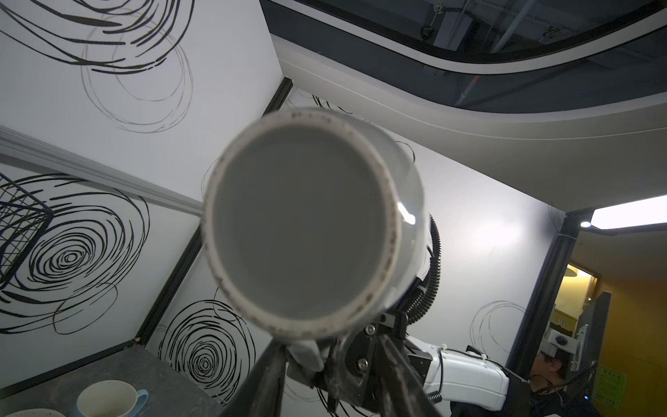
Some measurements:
The z-distance from the camera to pixel 555,155 is 77 inches.
The segment joining pixel 440,298 and pixel 546,40 has a length of 82 inches.
A string stretched from pixel 517,90 to pixel 555,155 would measure 24 inches.
